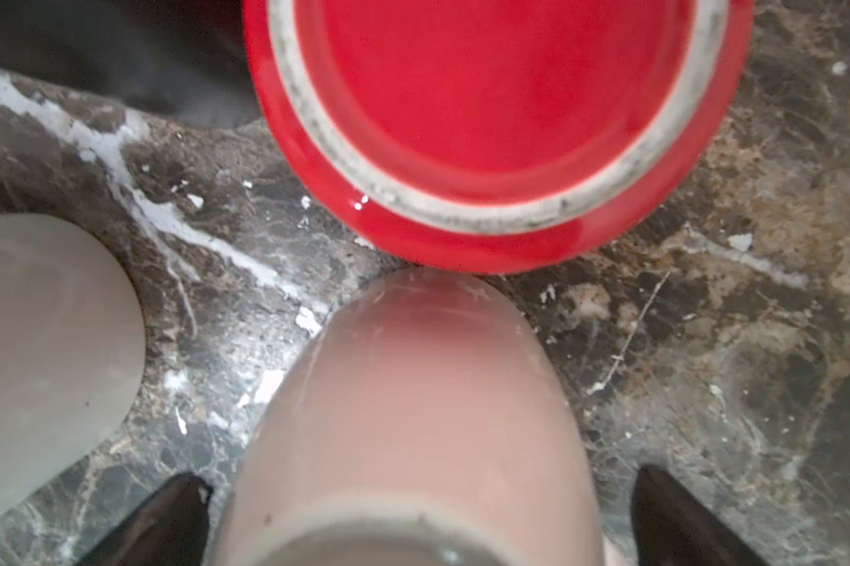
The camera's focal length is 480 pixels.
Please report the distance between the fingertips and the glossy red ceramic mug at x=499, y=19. 0.08m
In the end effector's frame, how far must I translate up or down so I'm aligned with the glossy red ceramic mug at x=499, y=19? up 0.08m
